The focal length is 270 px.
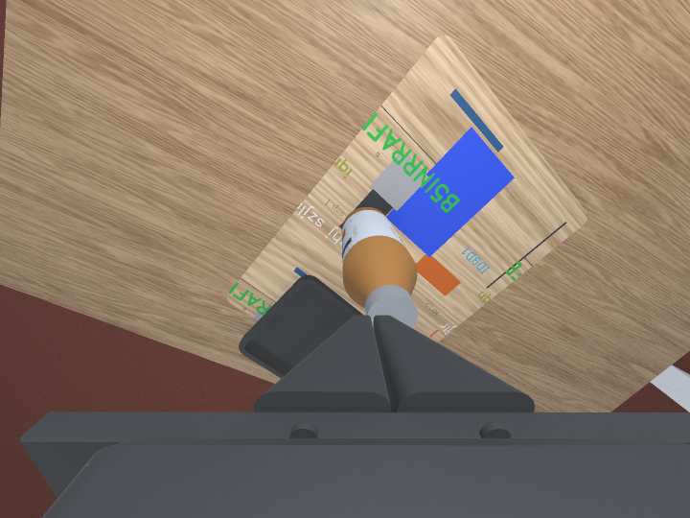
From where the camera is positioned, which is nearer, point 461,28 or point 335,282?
point 461,28

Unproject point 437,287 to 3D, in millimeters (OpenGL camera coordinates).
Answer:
(118, -36, -347)

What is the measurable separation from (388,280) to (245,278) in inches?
8.75

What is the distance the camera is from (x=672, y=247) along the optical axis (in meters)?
0.334

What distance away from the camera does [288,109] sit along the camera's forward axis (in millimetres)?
267

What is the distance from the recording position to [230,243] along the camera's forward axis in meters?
0.320

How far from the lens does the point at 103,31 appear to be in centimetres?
24.0

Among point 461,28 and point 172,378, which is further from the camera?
point 172,378

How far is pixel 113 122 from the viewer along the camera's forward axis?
0.268m

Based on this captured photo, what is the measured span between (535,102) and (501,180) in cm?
7.7

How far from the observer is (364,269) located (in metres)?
0.185

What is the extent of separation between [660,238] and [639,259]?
0.101ft

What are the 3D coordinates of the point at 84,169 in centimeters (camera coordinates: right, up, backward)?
(-27.2, 9.4, -28.5)

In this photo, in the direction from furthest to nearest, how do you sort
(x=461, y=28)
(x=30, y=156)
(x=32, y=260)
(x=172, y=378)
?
(x=172, y=378)
(x=32, y=260)
(x=30, y=156)
(x=461, y=28)

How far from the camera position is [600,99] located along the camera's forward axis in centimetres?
26.9

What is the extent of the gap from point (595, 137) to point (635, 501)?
1.203ft

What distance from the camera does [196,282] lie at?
33.9 cm
